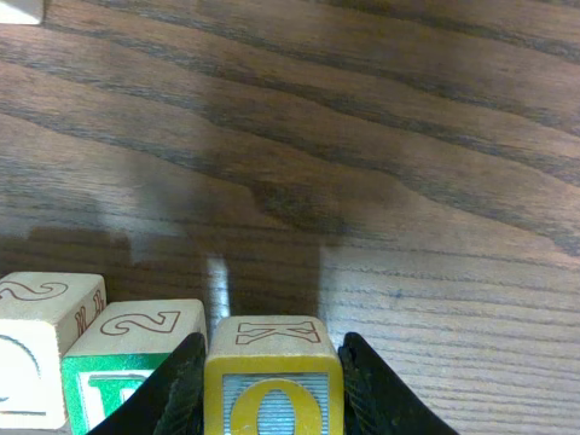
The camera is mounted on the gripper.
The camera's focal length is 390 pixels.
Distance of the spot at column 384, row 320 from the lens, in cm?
Approximately 12.6 centimetres.
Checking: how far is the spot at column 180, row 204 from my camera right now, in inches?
Its depth is about 4.5 inches.
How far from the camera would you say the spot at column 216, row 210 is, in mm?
Looks like 114 millimetres.
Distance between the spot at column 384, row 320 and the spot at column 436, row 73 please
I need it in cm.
approx 7.5 centimetres
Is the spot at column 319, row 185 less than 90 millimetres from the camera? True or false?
false
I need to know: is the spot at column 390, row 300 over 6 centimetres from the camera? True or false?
true
